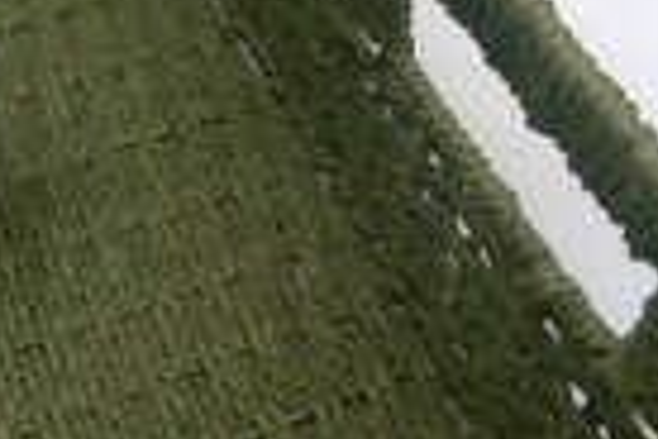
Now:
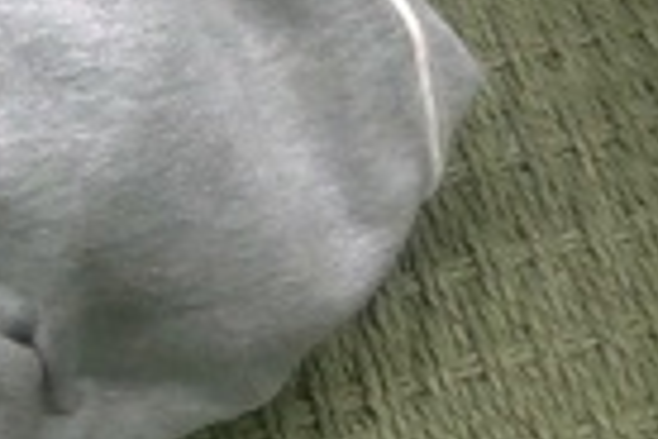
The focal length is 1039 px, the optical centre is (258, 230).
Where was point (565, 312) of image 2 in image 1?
[118, 281]
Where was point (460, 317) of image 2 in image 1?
[21, 295]
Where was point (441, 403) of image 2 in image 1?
out of view
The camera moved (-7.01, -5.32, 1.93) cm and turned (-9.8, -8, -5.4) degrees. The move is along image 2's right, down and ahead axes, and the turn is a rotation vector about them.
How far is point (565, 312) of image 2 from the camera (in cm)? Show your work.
Match in image 1: (118, 281)
Lens distortion: small
Corrected for the turn = (118, 281) rotated by (9.8, 8, 5.4) degrees = (268, 96)
Shift in x = 268 − 565 = -297 px
Pixels from centre = 268 − 258 = 10 px
Depth = (focal length × move right − pixels from centre × move ahead) ÷ shift = (1039 × (-7.01) − 10 × 1.93) ÷ (-297) = (-7283.39 − 19.3) ÷ (-297) = -7302.69 ÷ (-297) = 24.6 cm
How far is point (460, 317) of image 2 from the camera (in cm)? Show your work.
Match in image 1: (21, 295)
Lens distortion: small
Corrected for the turn = (21, 295) rotated by (9.8, 8, 5.4) degrees = (172, 102)
Shift in x = 172 − 460 = -288 px
Pixels from centre = 172 − 258 = -86 px
Depth = (focal length × move right − pixels from centre × move ahead) ÷ shift = (1039 × (-7.01) − (-86) × 1.93) ÷ (-288) = (-7283.39 − (-165.98)) ÷ (-288) = -7117.41 ÷ (-288) = 24.7 cm
